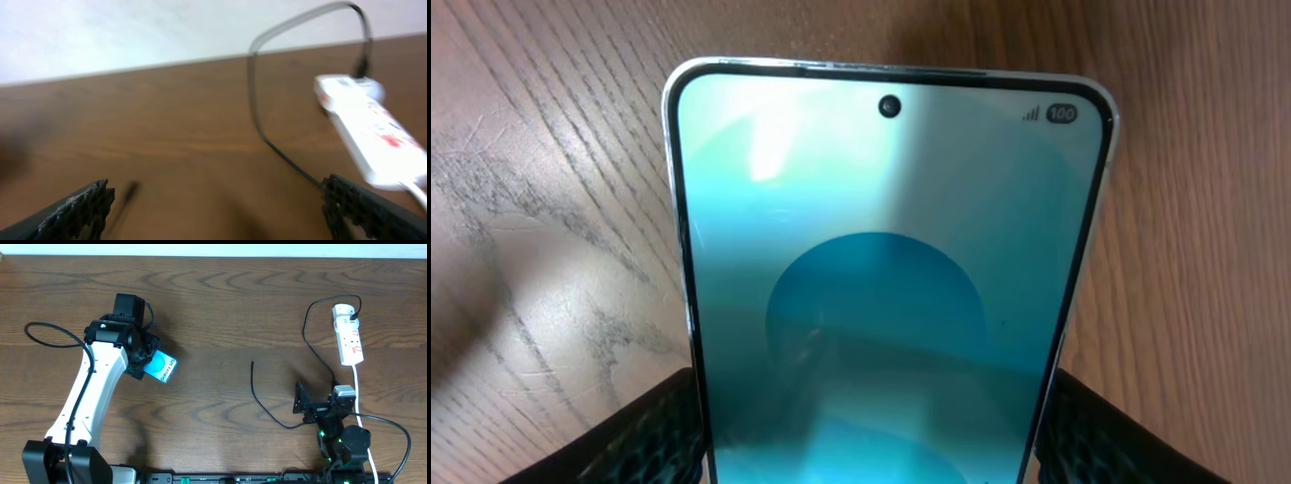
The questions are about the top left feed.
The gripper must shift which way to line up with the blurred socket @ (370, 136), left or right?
Easy: right.
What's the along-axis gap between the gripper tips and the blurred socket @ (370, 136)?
Around 0.149 m forward.
